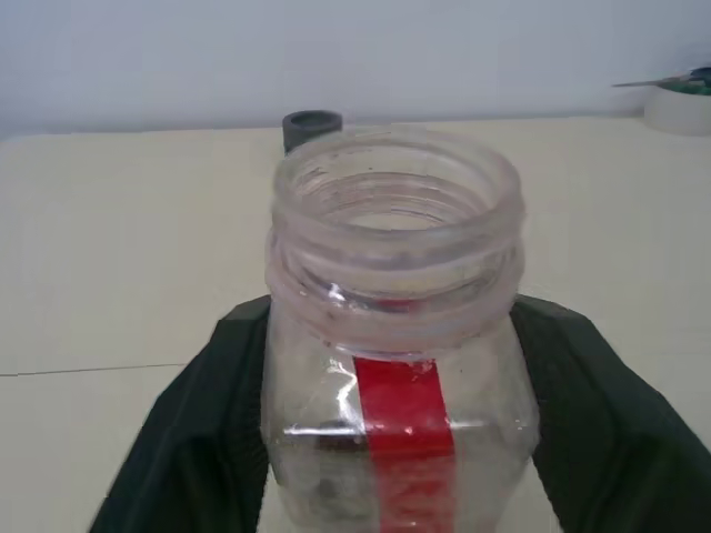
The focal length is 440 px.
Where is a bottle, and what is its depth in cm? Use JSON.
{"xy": [401, 411], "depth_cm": 6.5}
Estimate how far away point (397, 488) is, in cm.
7.0
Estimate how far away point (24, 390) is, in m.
0.226
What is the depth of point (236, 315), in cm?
7.9
